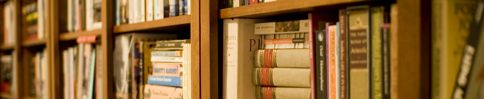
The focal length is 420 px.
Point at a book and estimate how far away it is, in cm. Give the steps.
Position in the image: (281, 76)
Opposite edges: (252, 75), (309, 78)
Apparent size = √((309 − 252)² + (78 − 75)²) = 57 px
Actual size ≈ 22.9 cm
Depth = focal length × actual size ÷ apparent size = 420 × 22.9 ÷ 57 = 168.7 cm
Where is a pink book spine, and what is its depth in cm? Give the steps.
Position in the image: (167, 69)
Opposite edges: (153, 69), (182, 70)
Apparent size = √((182 − 153)² + (70 − 69)²) = 29 px
Actual size ≈ 14.7 cm
Depth = focal length × actual size ÷ apparent size = 420 × 14.7 ÷ 29 = 212.9 cm
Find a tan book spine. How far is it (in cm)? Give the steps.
Position in the image: (282, 58)
Opposite edges: (253, 58), (309, 58)
Apparent size = 309 − 253 = 56 px
Actual size ≈ 22.4 cm
Depth = focal length × actual size ÷ apparent size = 420 × 22.4 ÷ 56 = 168.0 cm
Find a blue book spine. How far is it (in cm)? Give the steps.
Position in the image: (165, 81)
Opposite edges: (148, 79), (181, 82)
Apparent size = √((181 − 148)² + (82 − 79)²) = 33 px
Actual size ≈ 16.8 cm
Depth = focal length × actual size ÷ apparent size = 420 × 16.8 ÷ 33 = 213.8 cm
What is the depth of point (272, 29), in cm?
172.3
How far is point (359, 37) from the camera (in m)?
1.414
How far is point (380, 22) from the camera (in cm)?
137.0
